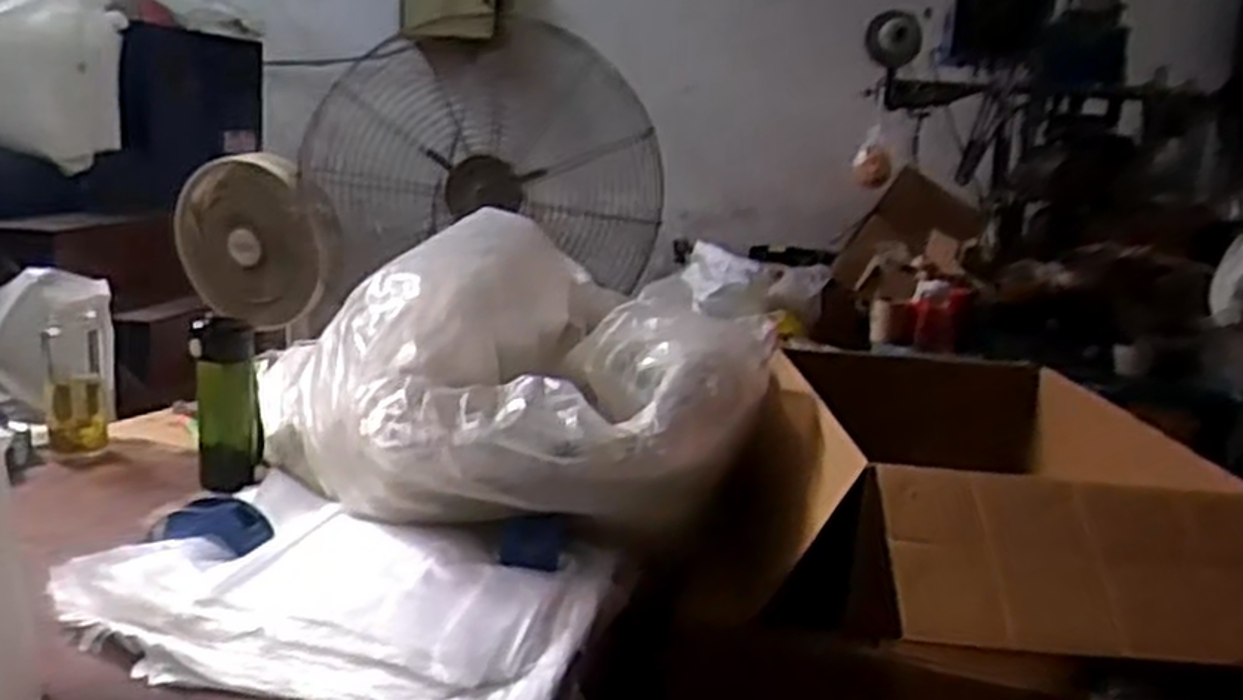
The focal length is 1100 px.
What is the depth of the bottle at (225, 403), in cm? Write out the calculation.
Endpoints: (217, 315), (231, 493)
True span ≈ 22.4 cm
Span in pixels = sqrt((231 - 217)^2 + (493 - 315)^2) = 179 px
Distance from the camera = focal length * true span / span in pixels = 1100 * 22.4 / 179 = 137.7 cm
